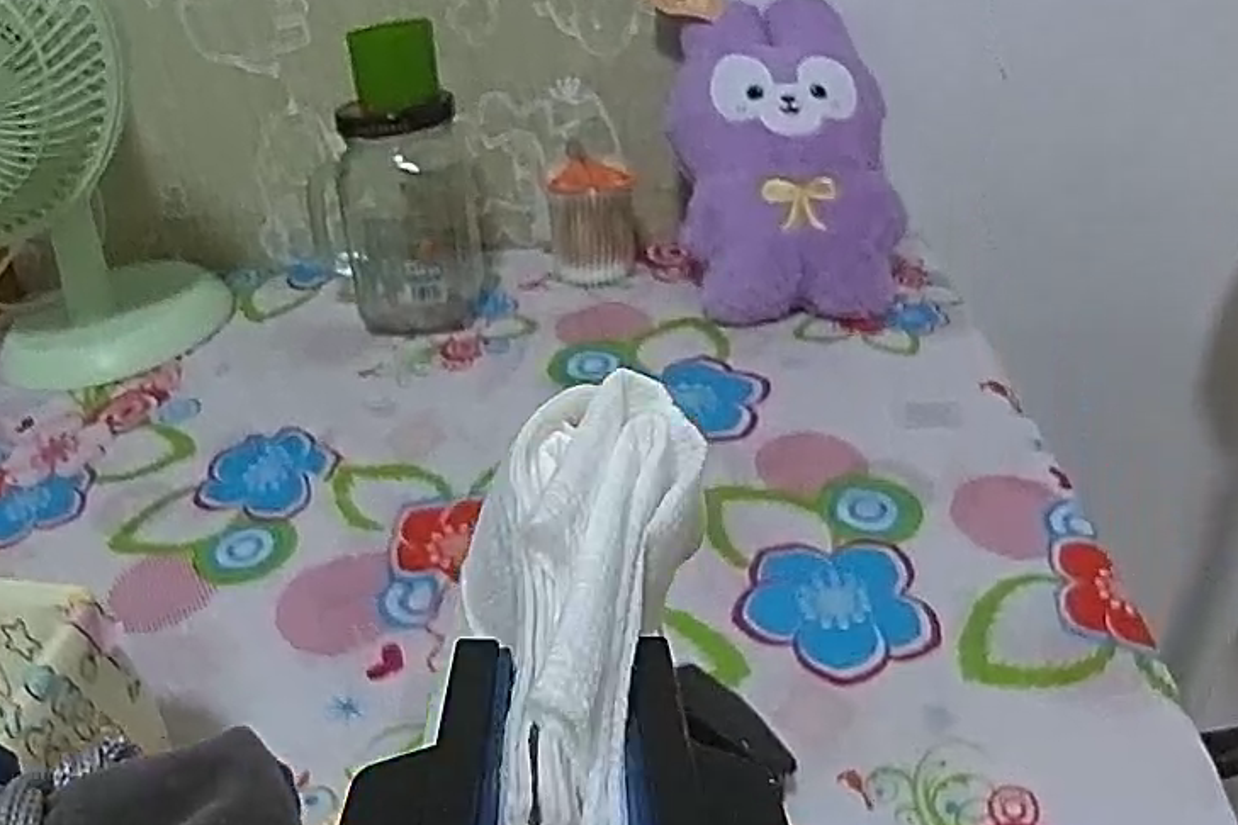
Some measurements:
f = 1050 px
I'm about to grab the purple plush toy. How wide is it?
4.8 inches

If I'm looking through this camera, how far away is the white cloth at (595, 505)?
4.9 inches

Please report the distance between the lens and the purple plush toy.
23.7 inches

